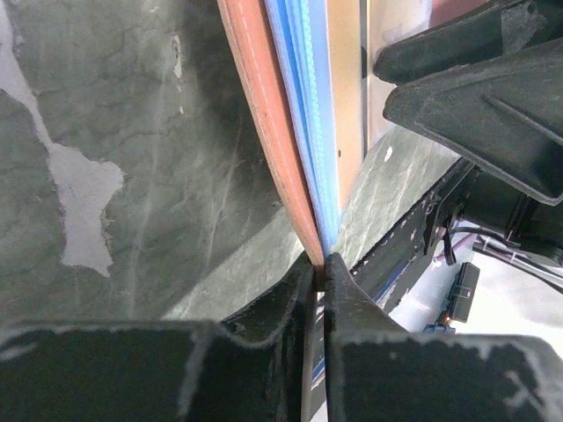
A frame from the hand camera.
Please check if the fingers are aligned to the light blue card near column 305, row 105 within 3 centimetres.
No.
